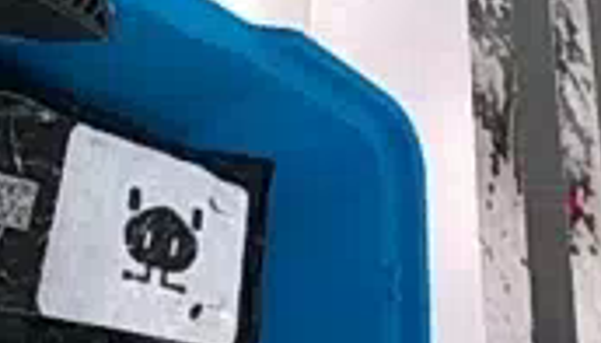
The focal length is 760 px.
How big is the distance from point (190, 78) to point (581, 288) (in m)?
2.44

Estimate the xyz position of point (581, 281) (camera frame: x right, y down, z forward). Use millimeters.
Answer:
(951, 370, 2457)

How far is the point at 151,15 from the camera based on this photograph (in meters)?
0.22

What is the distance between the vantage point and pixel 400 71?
0.44 metres

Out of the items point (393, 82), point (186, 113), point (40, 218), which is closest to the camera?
point (40, 218)

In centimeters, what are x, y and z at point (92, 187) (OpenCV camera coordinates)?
(-5.8, 0.5, 22.2)

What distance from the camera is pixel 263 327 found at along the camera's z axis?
28.5 cm

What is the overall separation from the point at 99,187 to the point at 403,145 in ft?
0.38

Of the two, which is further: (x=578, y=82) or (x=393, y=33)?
(x=578, y=82)

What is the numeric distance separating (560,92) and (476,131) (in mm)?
740

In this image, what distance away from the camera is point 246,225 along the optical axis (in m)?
0.26

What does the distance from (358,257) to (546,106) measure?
2.46 metres

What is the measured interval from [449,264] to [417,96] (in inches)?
3.96

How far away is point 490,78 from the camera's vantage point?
2.29 metres

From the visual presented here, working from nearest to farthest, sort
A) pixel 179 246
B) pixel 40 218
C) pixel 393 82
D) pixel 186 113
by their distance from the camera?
pixel 40 218 → pixel 179 246 → pixel 186 113 → pixel 393 82

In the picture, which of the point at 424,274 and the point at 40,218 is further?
the point at 424,274

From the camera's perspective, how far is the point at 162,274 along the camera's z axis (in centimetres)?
23.1

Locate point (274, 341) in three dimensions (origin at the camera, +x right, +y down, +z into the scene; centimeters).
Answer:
(-0.9, 6.3, 28.0)

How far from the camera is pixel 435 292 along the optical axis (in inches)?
16.14

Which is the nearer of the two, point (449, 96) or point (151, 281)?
point (151, 281)

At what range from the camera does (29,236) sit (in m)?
0.20

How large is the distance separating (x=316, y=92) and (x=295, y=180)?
0.04 m

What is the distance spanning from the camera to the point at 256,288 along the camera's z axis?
0.868 ft
